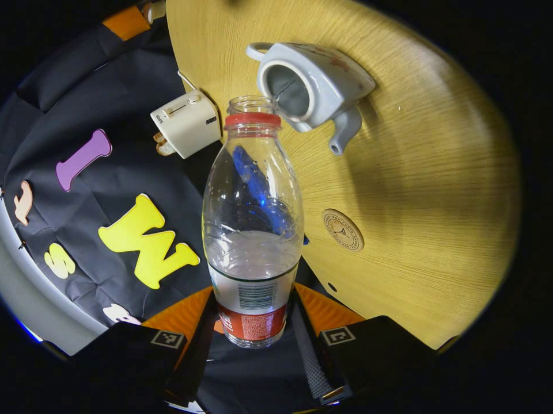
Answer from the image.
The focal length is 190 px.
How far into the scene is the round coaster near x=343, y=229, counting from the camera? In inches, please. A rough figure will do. 13 inches
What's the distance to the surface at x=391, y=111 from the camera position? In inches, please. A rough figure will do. 4 inches
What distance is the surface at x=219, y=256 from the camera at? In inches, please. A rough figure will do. 4 inches
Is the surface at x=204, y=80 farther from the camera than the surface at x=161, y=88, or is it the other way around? the surface at x=161, y=88
